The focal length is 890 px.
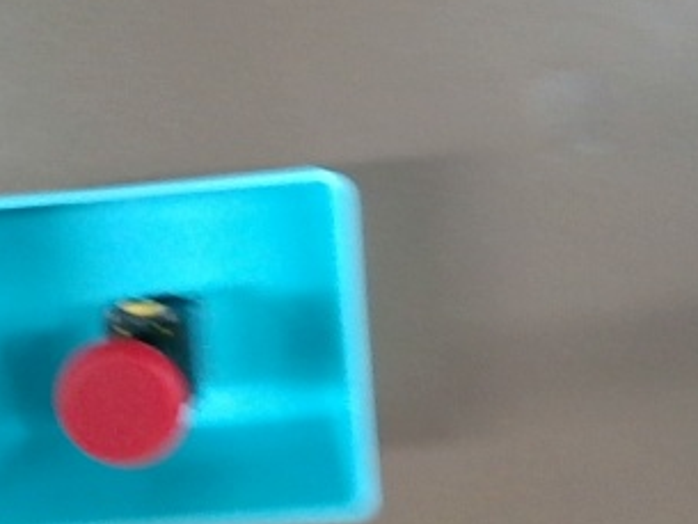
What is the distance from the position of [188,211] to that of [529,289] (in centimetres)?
12.9

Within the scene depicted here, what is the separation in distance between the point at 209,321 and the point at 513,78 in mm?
141

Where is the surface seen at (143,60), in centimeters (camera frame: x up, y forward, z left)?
(7.1, 31.4, 7.3)

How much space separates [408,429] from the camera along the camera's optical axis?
13.37 inches

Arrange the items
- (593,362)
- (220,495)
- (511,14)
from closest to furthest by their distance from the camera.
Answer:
1. (220,495)
2. (511,14)
3. (593,362)

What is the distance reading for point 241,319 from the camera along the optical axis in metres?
0.330

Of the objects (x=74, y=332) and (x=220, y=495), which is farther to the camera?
(x=74, y=332)

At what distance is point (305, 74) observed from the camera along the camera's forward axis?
0.316 m

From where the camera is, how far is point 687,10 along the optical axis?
314mm

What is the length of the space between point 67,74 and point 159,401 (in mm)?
132

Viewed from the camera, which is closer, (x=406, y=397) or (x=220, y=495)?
(x=220, y=495)

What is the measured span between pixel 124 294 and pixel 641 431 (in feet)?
0.666

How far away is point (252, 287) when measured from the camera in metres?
0.328

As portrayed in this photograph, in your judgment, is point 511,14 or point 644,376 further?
point 644,376

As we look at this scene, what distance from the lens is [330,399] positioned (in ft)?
1.102

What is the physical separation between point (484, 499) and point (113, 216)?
0.585 ft

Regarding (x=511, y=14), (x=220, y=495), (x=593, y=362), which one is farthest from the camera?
(x=593, y=362)

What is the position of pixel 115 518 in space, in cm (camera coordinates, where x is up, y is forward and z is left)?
(-8.1, 27.5, 7.4)

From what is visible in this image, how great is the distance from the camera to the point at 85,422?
0.251 meters

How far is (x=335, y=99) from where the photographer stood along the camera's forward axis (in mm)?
317

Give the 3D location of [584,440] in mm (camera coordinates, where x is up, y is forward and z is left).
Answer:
(-69, 342, -90)

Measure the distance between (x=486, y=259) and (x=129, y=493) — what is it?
151 millimetres

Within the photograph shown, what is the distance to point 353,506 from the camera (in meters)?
0.270
